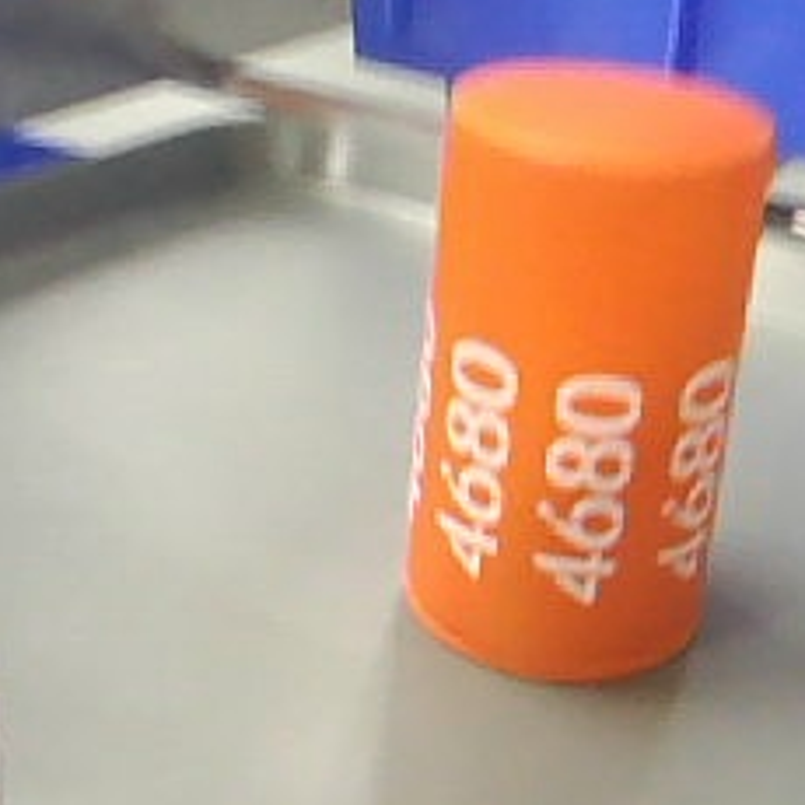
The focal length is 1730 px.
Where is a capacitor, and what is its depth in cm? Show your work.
Location: (586, 365)
Edges: (426, 347), (733, 398)
Size in the image = √((733 − 426)² + (398 − 347)²) = 311 px
True size ≈ 4.6 cm
Distance = focal length × true size / size in the image = 1730 × 4.6 / 311 = 25.6 cm
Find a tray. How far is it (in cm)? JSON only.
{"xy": [71, 509], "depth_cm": 29.4}
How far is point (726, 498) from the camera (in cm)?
32.4
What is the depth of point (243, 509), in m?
0.298
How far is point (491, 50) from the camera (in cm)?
56.4
